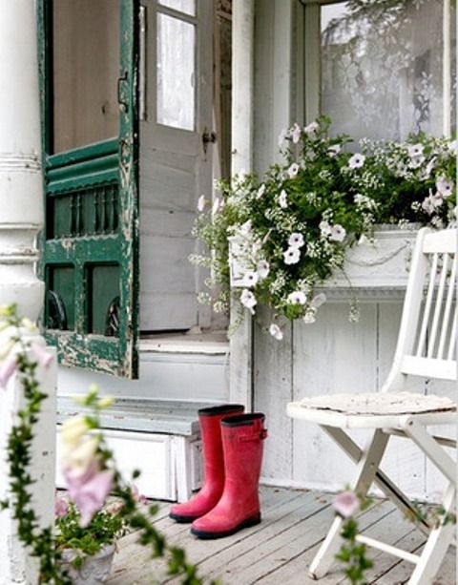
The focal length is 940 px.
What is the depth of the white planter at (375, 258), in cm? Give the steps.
Opposite edges: (324, 284), (406, 282)
Real span ≈ 28.4 cm
Span in pixels = sqrt((406 - 324)^2 + (284 - 282)^2) = 82 px
Depth = focal length * real span / span in pixels = 940 * 28.4 / 82 = 325.6 cm
